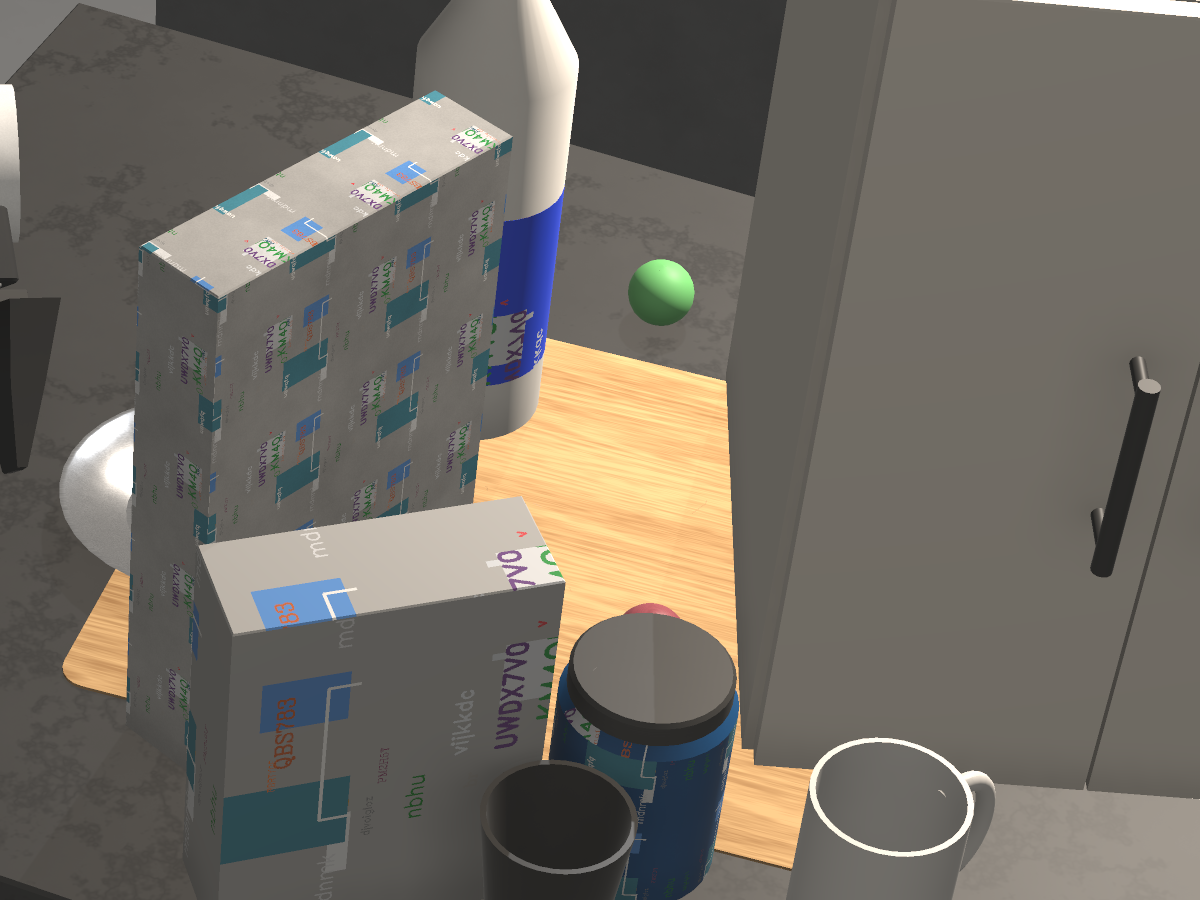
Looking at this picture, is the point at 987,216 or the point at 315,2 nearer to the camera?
the point at 987,216

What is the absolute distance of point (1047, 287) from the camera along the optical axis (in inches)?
64.21

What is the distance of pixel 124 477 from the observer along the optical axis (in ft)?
6.377

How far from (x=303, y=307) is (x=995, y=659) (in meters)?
0.404

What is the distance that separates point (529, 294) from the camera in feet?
6.430

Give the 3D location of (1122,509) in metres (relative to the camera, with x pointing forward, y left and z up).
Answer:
(1.671, -0.248, -0.028)

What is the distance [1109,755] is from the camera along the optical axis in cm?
182.4

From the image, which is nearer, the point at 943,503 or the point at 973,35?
the point at 973,35

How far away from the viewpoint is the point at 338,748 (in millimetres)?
1636

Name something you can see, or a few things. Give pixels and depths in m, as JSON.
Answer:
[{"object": "ball", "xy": [661, 292], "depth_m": 2.090}, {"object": "box", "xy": [308, 364], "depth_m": 1.672}]

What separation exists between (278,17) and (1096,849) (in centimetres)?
95.6

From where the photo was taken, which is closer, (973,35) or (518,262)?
(973,35)

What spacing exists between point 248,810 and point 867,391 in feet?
1.155

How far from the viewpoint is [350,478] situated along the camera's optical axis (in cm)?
175.3

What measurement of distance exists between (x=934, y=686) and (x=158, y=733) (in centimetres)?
39.5

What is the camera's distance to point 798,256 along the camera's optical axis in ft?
5.805

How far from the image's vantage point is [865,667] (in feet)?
5.854

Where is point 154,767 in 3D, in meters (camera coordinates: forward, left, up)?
(1.788, 0.226, -0.161)
